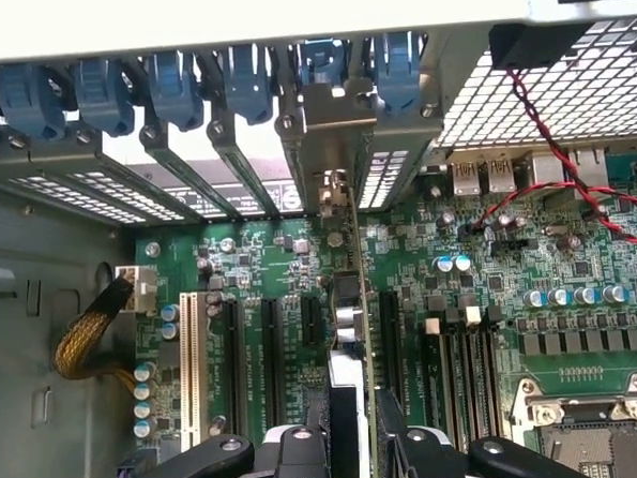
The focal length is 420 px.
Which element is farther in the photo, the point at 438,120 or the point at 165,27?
the point at 438,120

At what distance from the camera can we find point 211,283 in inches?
8.88

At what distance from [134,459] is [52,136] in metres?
0.16

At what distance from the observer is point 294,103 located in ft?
0.41

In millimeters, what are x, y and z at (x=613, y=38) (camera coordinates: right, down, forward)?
(83, -56, 118)

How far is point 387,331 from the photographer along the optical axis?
0.711 feet

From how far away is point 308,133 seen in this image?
0.12 meters

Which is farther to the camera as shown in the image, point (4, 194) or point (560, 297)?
point (560, 297)

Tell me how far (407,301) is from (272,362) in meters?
0.08

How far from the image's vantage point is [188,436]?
8.02 inches

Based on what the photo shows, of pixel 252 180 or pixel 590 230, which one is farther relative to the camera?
pixel 590 230

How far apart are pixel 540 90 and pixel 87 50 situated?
5.42 inches

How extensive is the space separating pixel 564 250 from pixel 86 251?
24.2cm

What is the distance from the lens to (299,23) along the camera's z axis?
8.3 centimetres

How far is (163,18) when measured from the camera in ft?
0.28

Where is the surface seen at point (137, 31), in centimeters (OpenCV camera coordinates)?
(-3.6, -4.2, 8.4)

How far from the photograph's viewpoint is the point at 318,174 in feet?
0.52

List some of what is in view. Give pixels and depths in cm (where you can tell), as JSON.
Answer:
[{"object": "motherboard", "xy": [510, 258], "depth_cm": 22.4}, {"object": "yellow braided cable", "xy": [82, 345]}, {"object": "gpu", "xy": [351, 302]}, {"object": "processor socket", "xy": [595, 442], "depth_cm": 20.7}]
